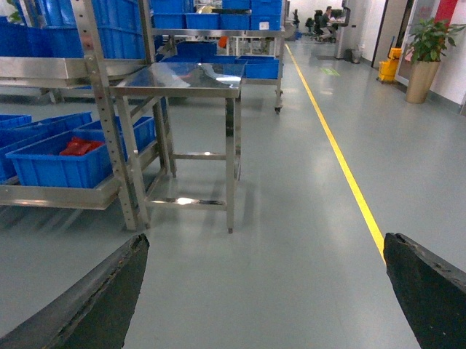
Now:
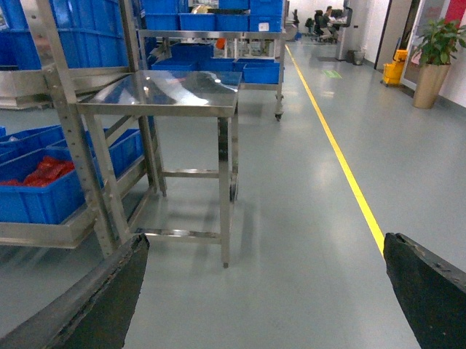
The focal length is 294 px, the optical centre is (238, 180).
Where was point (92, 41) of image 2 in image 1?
[117, 36]
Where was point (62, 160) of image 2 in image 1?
[87, 140]
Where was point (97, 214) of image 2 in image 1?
[122, 183]
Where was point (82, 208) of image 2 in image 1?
[110, 176]
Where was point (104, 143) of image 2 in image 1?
[130, 121]
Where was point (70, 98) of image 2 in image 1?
[104, 82]
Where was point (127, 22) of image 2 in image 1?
[145, 20]
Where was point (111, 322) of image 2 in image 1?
on the gripper
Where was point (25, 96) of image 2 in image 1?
[72, 79]
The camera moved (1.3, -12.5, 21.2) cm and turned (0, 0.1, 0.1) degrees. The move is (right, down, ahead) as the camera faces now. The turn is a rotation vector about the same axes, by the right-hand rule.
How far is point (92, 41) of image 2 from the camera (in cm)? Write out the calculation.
Same point in image 1: (117, 36)
Lens distortion: small
Corrected for the turn = (117, 36) rotated by (0, -0.1, -0.1) degrees = (116, 36)
Parallax in x = 116 - 92 = 24 px
Pixels from centre = 116 - 238 = -122 px
Depth = (focal length · move right - pixels from centre · move ahead) / parallax = (294 · 1.3 - (-122) · 21.2) / 24 = (382.2 - (-2586.4)) / 24 = 2968.6 / 24 = 123.7 cm
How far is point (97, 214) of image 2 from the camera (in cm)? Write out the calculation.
Same point in image 1: (122, 183)
Lens distortion: small
Corrected for the turn = (122, 183) rotated by (0, -0.1, -0.1) degrees = (121, 183)
Parallax in y = 183 - 214 = -31 px
Pixels from centre = 183 - 180 = 3 px
Depth = (focal length · move down - pixels from centre · move ahead) / parallax = (294 · (-12.5) - 3 · 21.2) / (-31) = (-3675 - 63.6) / (-31) = -3738.6 / (-31) = 120.6 cm
